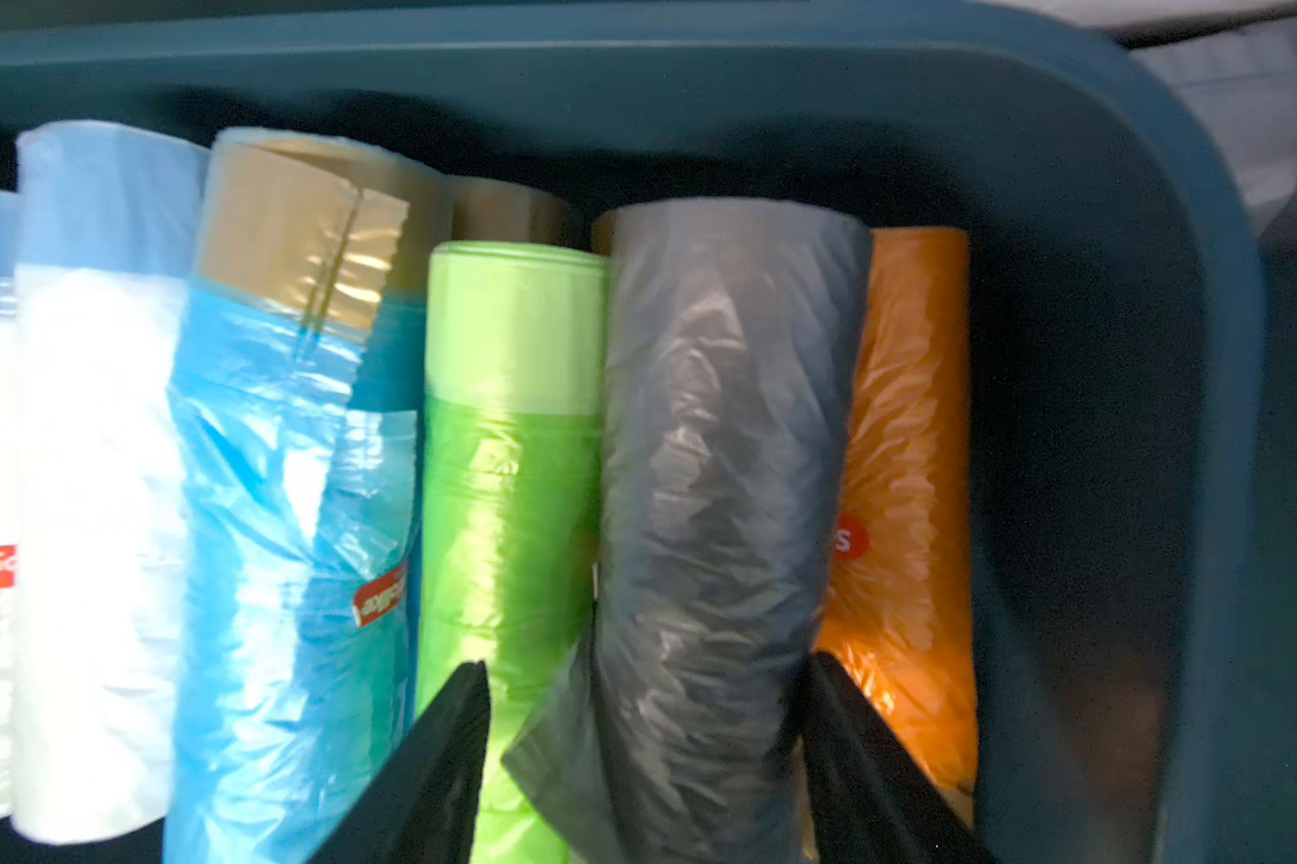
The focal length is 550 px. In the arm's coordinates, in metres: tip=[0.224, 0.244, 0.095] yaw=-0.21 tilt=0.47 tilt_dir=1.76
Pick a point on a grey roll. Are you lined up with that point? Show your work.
Grey roll: pixel (649, 761)
Going straight down, the gripper lands at: (645, 710)
Error right in the image ≈ 0.002 m
Error up in the image ≈ -0.003 m
Image right, in the arm's axes = (cos(yaw), sin(yaw)) = (cos(-0.21), sin(-0.21)) = (0.978, -0.208)
Image up, in the arm's axes = (-sin(yaw), cos(yaw)) = (0.208, 0.978)
Move = error right × image right + error up × image up = 0.002 × (0.978, -0.208) + (-0.003) × (0.208, 0.978) = (0.001, -0.003) m
Goal = tip + move = (0.224, 0.244) + (0.001, -0.003) = (0.225, 0.241) m
Distance to move = √(0.001² + (-0.003)²) = 0.003 m
Lined up (within 0.02 m)? 0.003 < 0.02, so yes
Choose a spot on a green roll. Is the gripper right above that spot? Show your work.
Green roll: pixel (519, 300)
Going straight down, the gripper lands at: (645, 710)
Error right in the image ≈ -0.023 m
Error up in the image ≈ 0.067 m
Image right, in the arm's axes = (cos(yaw), sin(yaw)) = (cos(-0.21), sin(-0.21)) = (0.978, -0.208)
Image up, in the arm's axes = (-sin(yaw), cos(yaw)) = (0.208, 0.978)
Move = error right × image right + error up × image up = -0.023 × (0.978, -0.208) + 0.067 × (0.208, 0.978) = (-0.009, 0.070) m
Goal = tip + move = (0.224, 0.244) + (-0.009, 0.070) = (0.215, 0.314) m
Distance to move = √((-0.009)² + 0.070²) = 0.071 m
Lined up (within 0.02 m)? 0.071 ≥ 0.02, so no
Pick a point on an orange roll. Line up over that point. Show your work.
Orange roll: pixel (899, 599)
Going straight down, the gripper lands at: (645, 710)
Error right in the image ≈ 0.051 m
Error up in the image ≈ 0.009 m
Image right, in the arm's axes = (cos(yaw), sin(yaw)) = (cos(-0.21), sin(-0.21)) = (0.978, -0.208)
Image up, in the arm's axes = (-sin(yaw), cos(yaw)) = (0.208, 0.978)
Move = error right × image right + error up × image up = 0.051 × (0.978, -0.208) + 0.009 × (0.208, 0.978) = (0.052, -0.002) m
Goal = tip + move = (0.224, 0.244) + (0.052, -0.002) = (0.276, 0.242) m
Distance to move = √(0.052² + (-0.002)²) = 0.052 m
Lined up before moving (within 0.02 m)? 0.052 ≥ 0.02, so no
